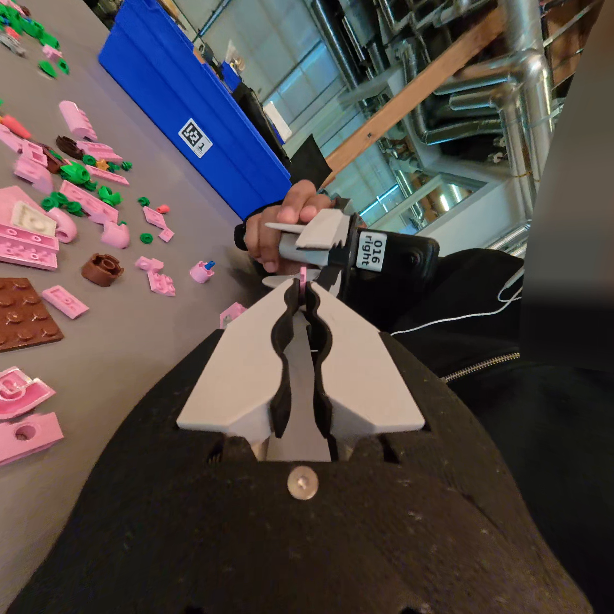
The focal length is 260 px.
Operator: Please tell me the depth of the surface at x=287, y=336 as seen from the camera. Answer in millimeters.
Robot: 105 millimetres.
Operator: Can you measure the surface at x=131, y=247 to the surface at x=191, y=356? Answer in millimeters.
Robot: 145 millimetres.
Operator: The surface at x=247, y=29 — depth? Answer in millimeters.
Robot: 4894 millimetres.
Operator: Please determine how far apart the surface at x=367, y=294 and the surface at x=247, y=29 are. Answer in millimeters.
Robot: 7015 millimetres.
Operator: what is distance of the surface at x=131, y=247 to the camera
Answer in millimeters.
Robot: 183 millimetres.
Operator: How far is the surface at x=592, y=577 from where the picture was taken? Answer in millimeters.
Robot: 153 millimetres.
